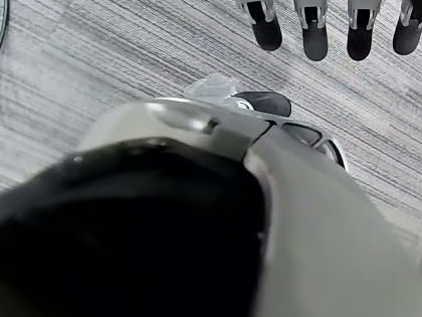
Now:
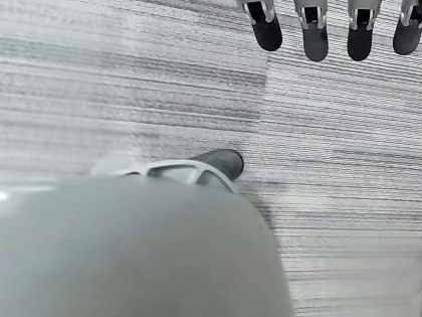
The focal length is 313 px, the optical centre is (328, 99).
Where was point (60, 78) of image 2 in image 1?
out of view
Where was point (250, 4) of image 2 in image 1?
on the gripper
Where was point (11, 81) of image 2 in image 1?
out of view
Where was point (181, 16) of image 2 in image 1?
out of view
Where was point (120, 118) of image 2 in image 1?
out of view
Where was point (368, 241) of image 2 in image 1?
[400, 189]
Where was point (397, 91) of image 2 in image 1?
out of view
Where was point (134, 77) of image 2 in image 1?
out of view
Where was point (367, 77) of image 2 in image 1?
out of view
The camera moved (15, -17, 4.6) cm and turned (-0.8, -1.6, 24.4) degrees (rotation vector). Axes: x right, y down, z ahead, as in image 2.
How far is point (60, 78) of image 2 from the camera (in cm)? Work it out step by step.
In image 1: out of view, so can't triangulate
Depth by eye ≈ 45.8 cm
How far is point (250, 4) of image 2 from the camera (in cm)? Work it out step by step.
In image 1: it moves with the camera, so can't triangulate
Depth by eye ≈ 14.0 cm
